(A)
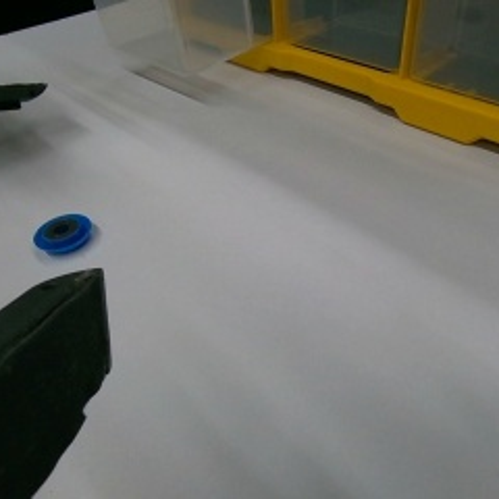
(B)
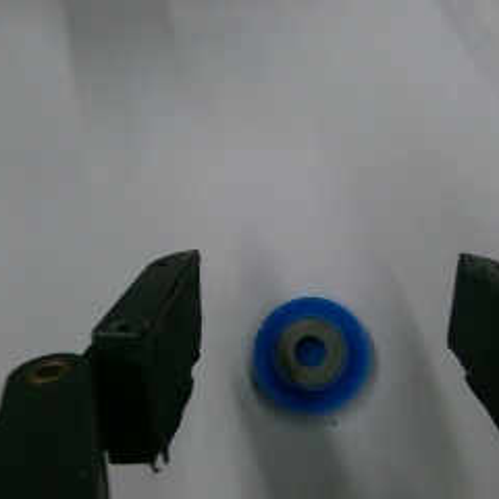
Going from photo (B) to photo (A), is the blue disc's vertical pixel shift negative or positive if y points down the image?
Negative
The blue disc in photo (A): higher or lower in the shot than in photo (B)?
Higher
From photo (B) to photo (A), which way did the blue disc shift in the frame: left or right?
Left
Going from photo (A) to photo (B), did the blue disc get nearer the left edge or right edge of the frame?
Right edge
